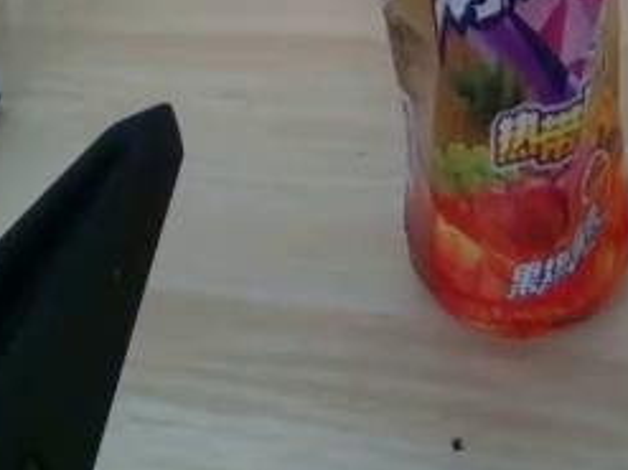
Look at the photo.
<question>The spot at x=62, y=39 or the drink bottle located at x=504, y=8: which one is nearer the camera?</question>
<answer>The drink bottle located at x=504, y=8.</answer>
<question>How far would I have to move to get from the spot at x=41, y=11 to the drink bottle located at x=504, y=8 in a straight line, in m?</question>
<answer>0.312 m.</answer>
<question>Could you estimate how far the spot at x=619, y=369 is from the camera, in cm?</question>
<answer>20.2 cm.</answer>
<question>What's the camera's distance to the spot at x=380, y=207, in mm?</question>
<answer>261 mm.</answer>
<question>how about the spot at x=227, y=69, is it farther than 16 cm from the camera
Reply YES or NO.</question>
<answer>YES.</answer>
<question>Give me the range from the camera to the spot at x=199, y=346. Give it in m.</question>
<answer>0.241 m.</answer>
